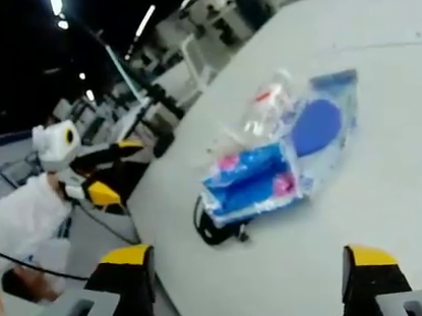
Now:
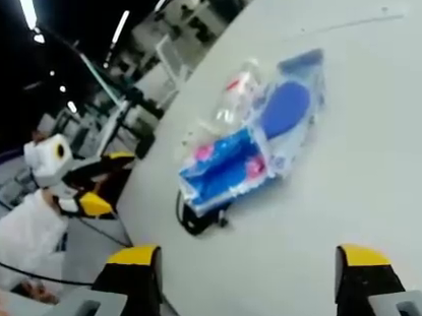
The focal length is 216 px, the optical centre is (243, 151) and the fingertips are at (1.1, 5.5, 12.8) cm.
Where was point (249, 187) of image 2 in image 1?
[276, 205]
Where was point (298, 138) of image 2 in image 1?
[328, 160]
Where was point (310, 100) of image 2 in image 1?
[342, 121]
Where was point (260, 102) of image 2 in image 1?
[290, 116]
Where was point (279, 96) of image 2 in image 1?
[310, 112]
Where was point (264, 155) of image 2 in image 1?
[294, 175]
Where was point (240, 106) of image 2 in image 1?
[269, 118]
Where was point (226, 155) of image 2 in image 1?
[254, 170]
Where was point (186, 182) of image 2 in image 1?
[208, 191]
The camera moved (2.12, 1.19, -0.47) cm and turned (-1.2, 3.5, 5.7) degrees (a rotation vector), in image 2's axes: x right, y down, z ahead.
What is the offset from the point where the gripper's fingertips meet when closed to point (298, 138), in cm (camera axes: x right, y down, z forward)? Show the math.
Same point in image 1: (328, 160)
Lens distortion: too large to triangulate
Depth ≈ 25.2 cm
Right of the camera ≈ 6.6 cm
Down from the camera ≈ -1.6 cm
Offset = (right, down, depth) − fingertips = (6.6, -1.6, 25.2) − (1.1, 5.5, 12.8) = (5.5, -7.1, 12.4) cm
If I closed now, would that point be between the fingertips? no
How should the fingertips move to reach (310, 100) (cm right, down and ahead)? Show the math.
Same point in image 1: (342, 121)
Lens distortion: too large to triangulate
Depth ≈ 27.6 cm
Right of the camera ≈ 9.1 cm
Down from the camera ≈ -7.0 cm
Offset = (right, down, depth) − fingertips = (9.1, -7.0, 27.6) − (1.1, 5.5, 12.8) = (8.0, -12.5, 14.8) cm
If I closed now, would that point be between the fingertips? no
